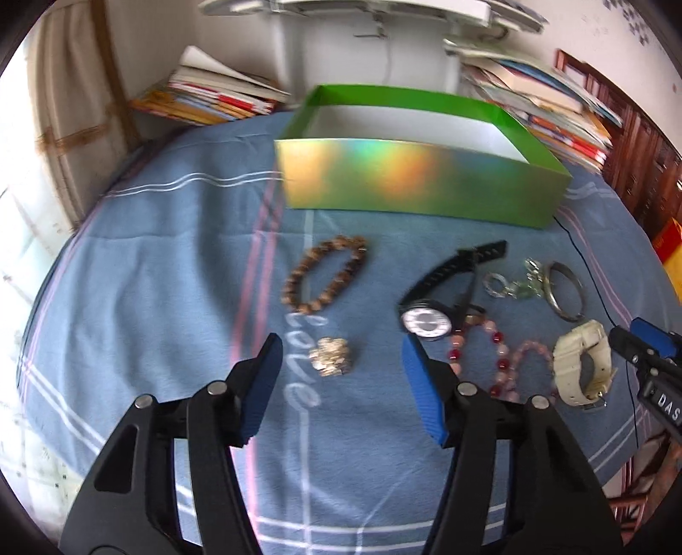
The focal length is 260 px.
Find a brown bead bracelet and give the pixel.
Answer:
(324, 278)

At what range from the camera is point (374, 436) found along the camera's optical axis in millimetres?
125

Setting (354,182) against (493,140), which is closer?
(354,182)

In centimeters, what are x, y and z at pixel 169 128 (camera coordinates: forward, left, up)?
(40.8, 36.3, 30.1)

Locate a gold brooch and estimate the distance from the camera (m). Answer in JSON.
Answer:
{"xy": [331, 357], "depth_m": 0.147}

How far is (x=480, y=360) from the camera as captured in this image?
0.15m

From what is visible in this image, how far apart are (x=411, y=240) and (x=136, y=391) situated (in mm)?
251

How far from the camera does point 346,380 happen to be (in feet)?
0.48

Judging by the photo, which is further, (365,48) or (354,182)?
(365,48)

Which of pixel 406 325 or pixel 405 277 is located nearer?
pixel 406 325

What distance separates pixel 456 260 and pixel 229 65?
61.3cm

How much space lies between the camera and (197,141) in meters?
0.37

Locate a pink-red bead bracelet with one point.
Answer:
(499,363)

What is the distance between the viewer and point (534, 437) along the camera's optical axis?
0.148 ft

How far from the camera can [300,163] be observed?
0.653ft

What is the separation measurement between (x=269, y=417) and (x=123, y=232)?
28.7cm

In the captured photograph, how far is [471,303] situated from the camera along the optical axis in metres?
0.17

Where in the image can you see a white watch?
(584, 363)

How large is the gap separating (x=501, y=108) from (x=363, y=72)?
1.075ft

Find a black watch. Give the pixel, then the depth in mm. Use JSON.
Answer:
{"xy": [431, 316], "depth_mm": 145}

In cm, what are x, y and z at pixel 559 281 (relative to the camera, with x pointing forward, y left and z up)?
(18.2, -20.4, -0.9)

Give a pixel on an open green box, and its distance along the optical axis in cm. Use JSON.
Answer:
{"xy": [409, 179], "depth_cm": 20.2}

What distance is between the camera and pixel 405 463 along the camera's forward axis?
0.11m
